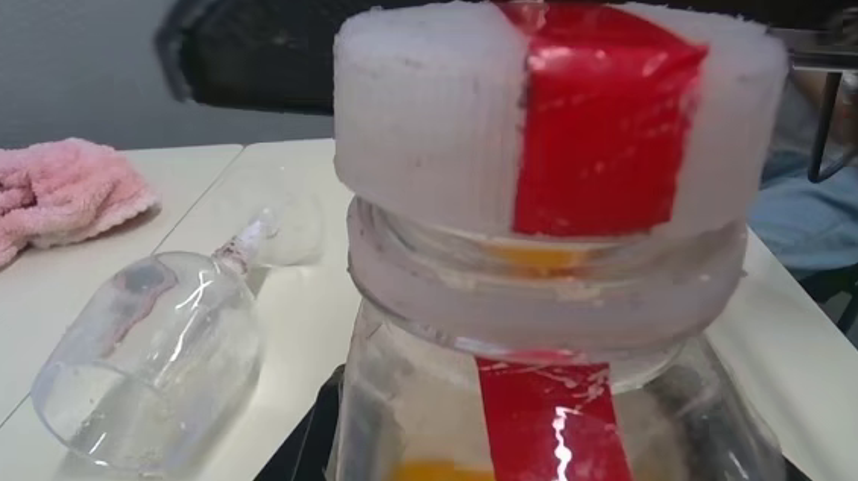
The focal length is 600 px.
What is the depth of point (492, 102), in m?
0.059
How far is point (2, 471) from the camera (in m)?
0.254
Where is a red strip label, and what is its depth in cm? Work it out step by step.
Location: (611, 91)
Edges: (526, 119), (690, 119)
Apparent span = 690 − 526 = 164 px
Physical span ≈ 1.6 cm
Depth = focal length × physical span ÷ apparent span = 600 × 1.6 ÷ 164 = 5.9 cm
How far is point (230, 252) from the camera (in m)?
0.314
